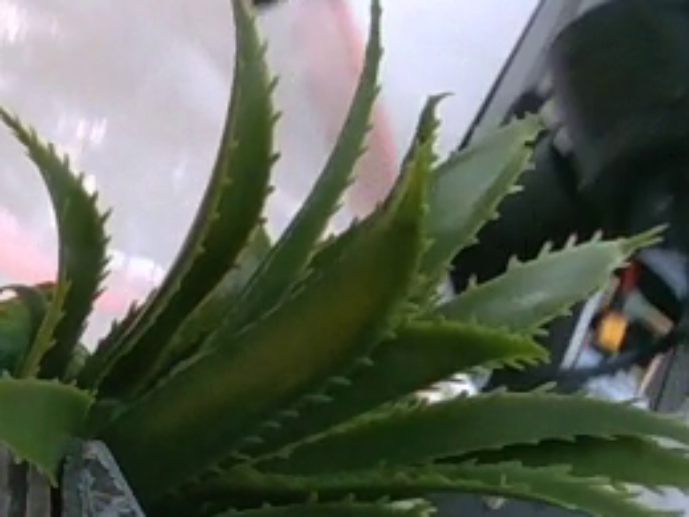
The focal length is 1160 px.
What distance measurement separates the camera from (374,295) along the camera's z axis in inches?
5.30

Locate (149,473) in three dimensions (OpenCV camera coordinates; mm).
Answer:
(-24, 26, 138)

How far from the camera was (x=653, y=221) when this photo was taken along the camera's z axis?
47.5 centimetres

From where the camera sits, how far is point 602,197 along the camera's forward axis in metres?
0.462

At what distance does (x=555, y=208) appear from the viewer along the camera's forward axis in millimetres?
479

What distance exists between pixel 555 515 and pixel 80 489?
40.5 centimetres

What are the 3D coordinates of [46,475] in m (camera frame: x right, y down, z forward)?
(-0.033, 0.024, 0.123)

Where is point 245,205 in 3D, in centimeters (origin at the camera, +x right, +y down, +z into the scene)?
(-1.3, -0.7, 15.0)

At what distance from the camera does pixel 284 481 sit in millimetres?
142

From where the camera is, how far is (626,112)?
0.443 meters

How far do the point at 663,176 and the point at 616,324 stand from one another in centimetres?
8.8

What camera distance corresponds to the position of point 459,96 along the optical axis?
60.4 centimetres

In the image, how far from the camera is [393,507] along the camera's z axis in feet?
0.481

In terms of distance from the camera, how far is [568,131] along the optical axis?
0.469 metres
